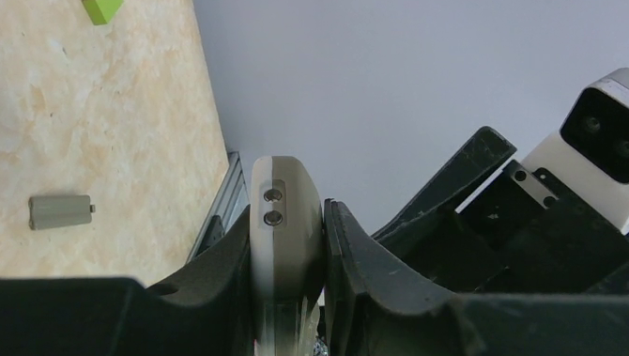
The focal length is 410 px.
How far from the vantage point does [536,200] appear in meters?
0.21

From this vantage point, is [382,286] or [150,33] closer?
[382,286]

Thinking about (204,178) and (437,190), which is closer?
(437,190)

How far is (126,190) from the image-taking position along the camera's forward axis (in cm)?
41.0

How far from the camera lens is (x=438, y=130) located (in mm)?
823

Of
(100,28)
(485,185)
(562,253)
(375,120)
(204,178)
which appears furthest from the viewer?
(375,120)

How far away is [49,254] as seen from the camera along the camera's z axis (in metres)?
0.30

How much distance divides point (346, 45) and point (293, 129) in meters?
0.20

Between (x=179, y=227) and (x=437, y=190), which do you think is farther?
(x=179, y=227)

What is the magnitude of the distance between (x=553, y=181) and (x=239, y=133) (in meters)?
0.69

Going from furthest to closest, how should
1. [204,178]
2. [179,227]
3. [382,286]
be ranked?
[204,178] → [179,227] → [382,286]

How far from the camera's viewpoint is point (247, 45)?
29.45 inches

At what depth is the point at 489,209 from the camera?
23.2 centimetres

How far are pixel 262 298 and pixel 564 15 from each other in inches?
32.12

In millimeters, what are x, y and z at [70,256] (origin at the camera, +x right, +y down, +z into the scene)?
(-196, 63, 319)

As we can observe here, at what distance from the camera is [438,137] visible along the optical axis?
83.1 cm

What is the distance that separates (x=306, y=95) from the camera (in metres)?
0.79

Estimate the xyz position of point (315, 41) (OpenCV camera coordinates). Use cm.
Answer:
(0.2, -25.3, 74.2)

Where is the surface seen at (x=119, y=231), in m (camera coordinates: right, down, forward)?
(-0.191, 0.052, 0.392)

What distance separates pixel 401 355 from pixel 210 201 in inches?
25.31

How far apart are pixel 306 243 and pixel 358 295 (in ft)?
0.10

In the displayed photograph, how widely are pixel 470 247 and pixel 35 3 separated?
0.35m

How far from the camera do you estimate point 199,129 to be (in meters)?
0.64
